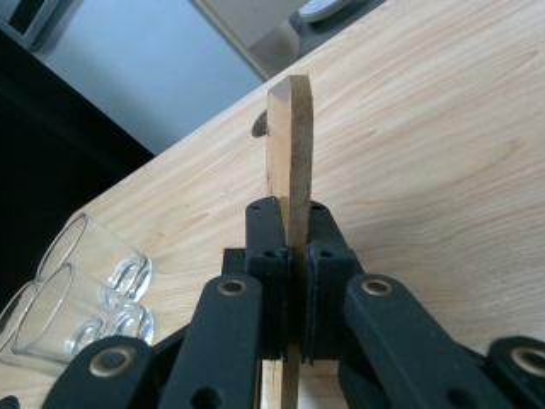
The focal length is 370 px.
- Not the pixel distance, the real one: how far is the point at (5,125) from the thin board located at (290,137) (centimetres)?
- It comes to 179.8 cm.
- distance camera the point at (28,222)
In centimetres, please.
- Roughly 142.9 cm.
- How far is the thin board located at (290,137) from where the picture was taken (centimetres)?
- 8.1 cm, roughly.
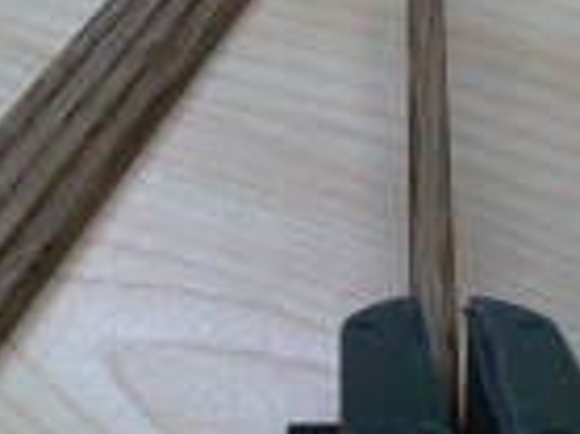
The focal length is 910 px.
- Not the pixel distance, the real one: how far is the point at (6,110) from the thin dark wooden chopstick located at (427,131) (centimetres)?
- It comes to 7.6 cm.
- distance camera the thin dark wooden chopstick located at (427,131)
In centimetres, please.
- Roughly 13.9 cm.
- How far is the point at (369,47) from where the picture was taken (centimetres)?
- 16.1 cm, roughly.
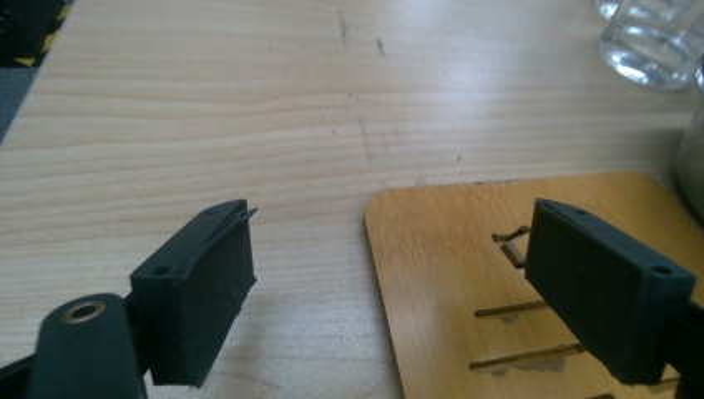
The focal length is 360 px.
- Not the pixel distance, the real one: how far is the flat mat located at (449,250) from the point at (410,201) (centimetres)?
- It comes to 2.4 cm.
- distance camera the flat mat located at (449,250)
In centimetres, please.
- Roughly 13.2 cm.
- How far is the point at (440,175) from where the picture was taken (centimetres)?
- 16.4 cm, roughly.
